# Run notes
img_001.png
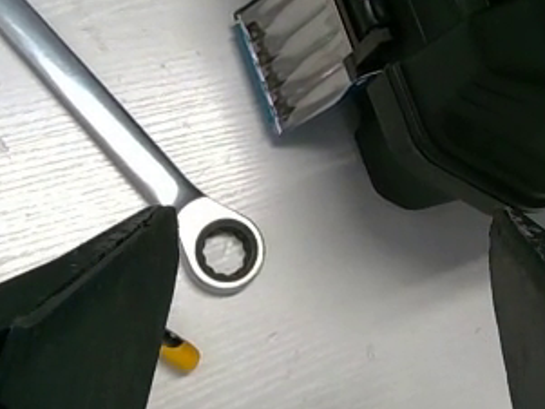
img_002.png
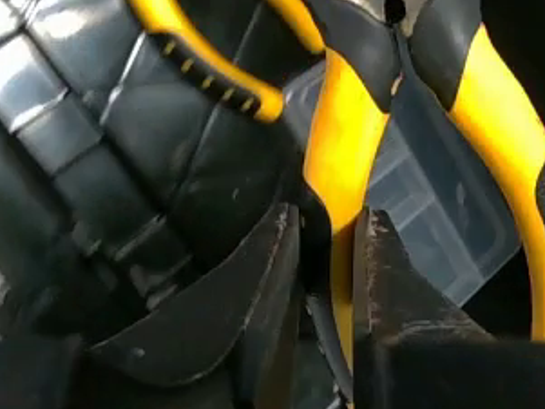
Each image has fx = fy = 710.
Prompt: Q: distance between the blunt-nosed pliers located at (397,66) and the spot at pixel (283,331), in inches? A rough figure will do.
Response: 2

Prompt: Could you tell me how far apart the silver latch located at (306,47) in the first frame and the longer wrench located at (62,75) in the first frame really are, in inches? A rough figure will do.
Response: 4

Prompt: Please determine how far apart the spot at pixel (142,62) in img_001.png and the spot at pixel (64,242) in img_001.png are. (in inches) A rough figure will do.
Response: 4

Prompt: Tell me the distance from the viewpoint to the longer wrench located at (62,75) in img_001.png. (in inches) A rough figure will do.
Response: 13

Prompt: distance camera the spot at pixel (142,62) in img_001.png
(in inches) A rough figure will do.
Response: 13

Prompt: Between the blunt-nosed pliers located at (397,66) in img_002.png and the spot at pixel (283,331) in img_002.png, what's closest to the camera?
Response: spot at pixel (283,331) in img_002.png

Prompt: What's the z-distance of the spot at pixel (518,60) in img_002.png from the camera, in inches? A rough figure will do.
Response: 8

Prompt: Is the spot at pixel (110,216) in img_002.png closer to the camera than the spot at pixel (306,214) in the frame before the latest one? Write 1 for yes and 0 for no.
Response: 1

